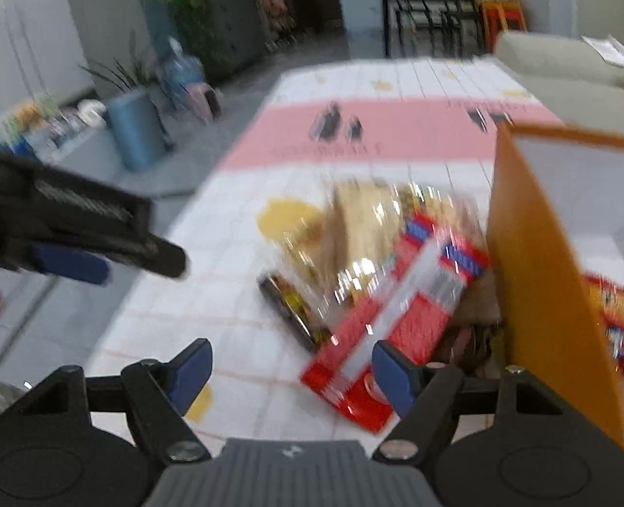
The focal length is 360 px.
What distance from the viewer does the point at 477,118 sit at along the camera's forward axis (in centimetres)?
53.8

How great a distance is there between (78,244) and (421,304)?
178 mm

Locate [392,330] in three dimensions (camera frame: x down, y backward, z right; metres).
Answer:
(0.044, -0.204, 0.047)

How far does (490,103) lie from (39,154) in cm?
176.5

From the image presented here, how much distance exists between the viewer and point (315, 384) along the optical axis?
0.678ft

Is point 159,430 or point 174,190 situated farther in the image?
point 174,190

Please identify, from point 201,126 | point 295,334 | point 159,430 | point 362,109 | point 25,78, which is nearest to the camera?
point 159,430

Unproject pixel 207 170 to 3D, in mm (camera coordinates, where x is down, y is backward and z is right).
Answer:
(-360, -1505, -450)

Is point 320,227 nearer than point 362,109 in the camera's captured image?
Yes

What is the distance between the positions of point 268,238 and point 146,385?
29.1 centimetres

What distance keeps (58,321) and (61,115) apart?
115.1 centimetres

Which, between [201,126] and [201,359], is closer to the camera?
[201,359]

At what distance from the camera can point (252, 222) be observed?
39.2cm

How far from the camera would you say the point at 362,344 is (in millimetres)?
206

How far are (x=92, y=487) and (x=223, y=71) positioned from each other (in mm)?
3241

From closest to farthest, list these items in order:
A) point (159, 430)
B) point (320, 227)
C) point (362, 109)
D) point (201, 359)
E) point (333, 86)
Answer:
point (159, 430) → point (201, 359) → point (320, 227) → point (362, 109) → point (333, 86)

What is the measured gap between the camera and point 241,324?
0.926ft

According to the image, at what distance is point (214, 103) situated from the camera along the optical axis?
2.038m

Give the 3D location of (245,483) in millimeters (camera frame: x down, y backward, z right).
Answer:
(35, -47, -10)

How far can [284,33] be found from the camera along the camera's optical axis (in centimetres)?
435.6

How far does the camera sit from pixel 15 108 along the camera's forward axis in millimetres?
1201

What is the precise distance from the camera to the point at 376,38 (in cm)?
382.0

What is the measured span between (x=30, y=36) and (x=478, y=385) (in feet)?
7.098
